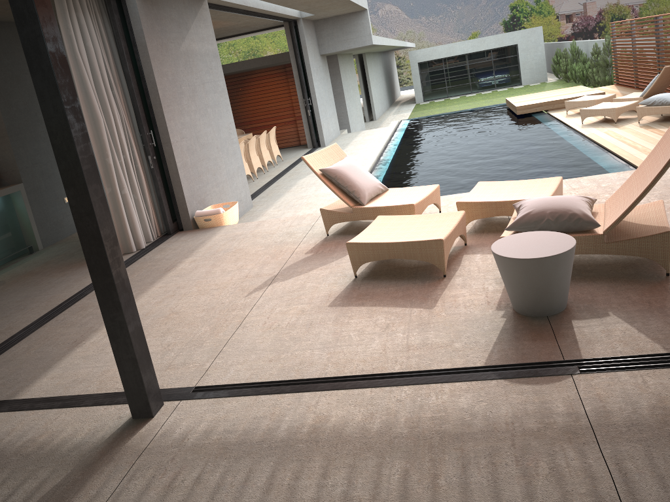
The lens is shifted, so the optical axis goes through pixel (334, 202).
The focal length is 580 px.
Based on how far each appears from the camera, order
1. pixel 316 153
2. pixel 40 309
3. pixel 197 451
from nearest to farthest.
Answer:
pixel 197 451 → pixel 40 309 → pixel 316 153

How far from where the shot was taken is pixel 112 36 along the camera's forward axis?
21.8ft

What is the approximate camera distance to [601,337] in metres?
3.00

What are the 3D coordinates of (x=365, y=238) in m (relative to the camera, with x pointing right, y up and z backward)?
(0.24, -0.28, -4.51)

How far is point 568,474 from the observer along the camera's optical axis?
6.89 feet

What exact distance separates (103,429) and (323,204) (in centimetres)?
580

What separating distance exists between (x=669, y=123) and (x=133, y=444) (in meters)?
9.87

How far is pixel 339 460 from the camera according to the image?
2411 millimetres

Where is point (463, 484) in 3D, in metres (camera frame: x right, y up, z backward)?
(0.48, -1.05, -2.15)

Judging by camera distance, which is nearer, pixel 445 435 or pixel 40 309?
pixel 445 435

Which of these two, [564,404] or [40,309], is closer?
[564,404]

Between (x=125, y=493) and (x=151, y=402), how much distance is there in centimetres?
59

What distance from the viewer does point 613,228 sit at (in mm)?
3599

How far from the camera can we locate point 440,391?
2764mm

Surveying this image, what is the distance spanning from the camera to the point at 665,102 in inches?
384

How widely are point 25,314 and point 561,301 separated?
4.42 meters

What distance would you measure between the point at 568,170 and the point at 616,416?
19.6ft

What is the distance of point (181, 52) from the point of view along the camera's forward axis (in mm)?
7537

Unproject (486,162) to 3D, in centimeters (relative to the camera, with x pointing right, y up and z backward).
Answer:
(246, 65, -937)

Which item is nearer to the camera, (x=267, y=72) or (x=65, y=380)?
(x=65, y=380)

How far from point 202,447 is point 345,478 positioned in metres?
0.76

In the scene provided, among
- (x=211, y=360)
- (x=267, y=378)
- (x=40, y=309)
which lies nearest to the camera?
(x=267, y=378)

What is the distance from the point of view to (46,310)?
16.7 ft
